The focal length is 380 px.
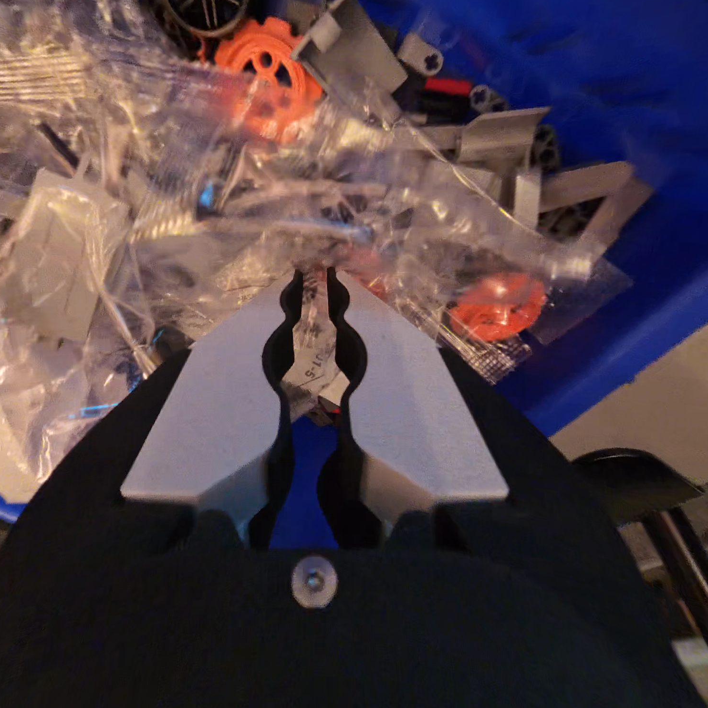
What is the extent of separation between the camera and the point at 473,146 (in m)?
0.13

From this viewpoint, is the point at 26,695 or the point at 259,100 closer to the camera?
the point at 26,695

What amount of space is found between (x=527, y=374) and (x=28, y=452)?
184 mm

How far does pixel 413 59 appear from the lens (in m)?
0.12

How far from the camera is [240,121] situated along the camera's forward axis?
0.10 m

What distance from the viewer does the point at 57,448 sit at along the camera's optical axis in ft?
0.37

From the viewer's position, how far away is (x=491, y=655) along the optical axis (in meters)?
0.05

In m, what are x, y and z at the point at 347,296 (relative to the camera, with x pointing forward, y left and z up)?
(0.116, 0.003, 0.019)

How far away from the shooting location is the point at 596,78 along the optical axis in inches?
3.36

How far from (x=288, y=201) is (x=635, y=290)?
0.404ft

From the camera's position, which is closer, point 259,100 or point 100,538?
point 100,538

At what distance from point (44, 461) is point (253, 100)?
0.423ft

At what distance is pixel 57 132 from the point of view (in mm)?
91

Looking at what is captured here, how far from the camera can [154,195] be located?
0.10m

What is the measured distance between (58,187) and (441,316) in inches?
5.37

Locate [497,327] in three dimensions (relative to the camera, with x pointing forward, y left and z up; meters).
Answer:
(0.163, -0.057, 0.013)

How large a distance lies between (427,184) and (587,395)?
98 mm

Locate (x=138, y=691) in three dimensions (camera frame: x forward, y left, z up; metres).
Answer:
(0.043, 0.023, -0.035)

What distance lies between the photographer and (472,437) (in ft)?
0.25

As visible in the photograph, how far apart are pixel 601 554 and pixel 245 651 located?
5.1 centimetres
